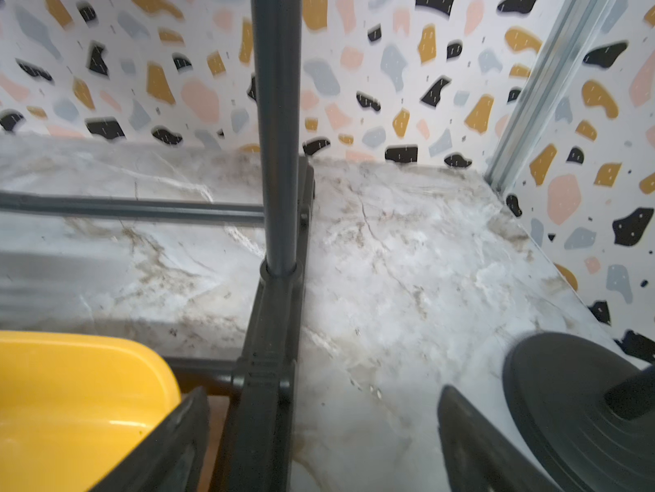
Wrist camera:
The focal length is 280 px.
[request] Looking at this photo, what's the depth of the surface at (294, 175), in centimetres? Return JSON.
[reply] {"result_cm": 16.5}
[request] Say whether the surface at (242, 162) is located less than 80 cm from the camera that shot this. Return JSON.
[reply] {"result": true}
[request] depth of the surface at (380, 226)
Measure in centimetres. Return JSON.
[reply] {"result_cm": 32.7}
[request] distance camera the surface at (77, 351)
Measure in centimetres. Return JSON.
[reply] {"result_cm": 13.7}
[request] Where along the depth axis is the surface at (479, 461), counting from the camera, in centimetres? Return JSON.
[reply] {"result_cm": 7.2}
